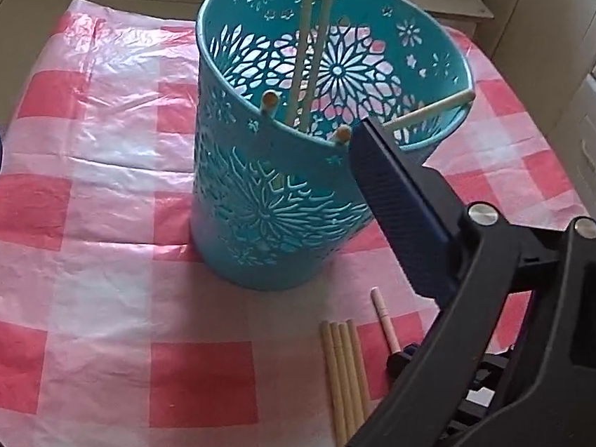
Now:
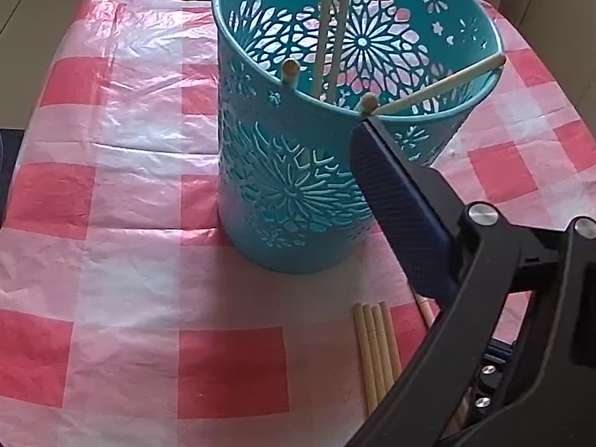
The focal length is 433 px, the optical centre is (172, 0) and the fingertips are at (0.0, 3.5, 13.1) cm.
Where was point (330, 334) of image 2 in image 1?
[298, 350]
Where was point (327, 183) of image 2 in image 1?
[299, 206]
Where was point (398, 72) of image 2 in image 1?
[371, 101]
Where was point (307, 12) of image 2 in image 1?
[284, 40]
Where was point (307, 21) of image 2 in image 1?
[285, 48]
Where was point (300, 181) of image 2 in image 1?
[274, 204]
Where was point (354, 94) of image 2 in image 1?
[326, 120]
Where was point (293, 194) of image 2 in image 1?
[266, 215]
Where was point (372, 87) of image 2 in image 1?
[344, 114]
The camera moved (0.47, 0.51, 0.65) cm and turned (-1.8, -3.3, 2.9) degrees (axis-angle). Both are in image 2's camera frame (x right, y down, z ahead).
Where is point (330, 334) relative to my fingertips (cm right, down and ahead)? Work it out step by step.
Same point in image 1: (298, 350)
Lens distortion: too large to triangulate
Depth by eye ≈ 17.5 cm
Right of the camera ≈ 8.8 cm
Down from the camera ≈ 18.6 cm
Offset = (right, down, depth) - fingertips = (8.8, 18.6, 17.5) - (0.0, 3.5, 13.1) = (8.8, 15.1, 4.4) cm
Would closing now pinch that exact spot? no
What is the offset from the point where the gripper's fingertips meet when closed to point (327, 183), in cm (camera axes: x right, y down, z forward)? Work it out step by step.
Same point in image 1: (299, 206)
Lens distortion: too large to triangulate
Depth by eye ≈ 14.7 cm
Right of the camera ≈ 5.9 cm
Down from the camera ≈ 7.0 cm
Offset = (right, down, depth) - fingertips = (5.9, 7.0, 14.7) - (0.0, 3.5, 13.1) = (5.9, 3.5, 1.6) cm
Would closing now pinch that exact spot? no
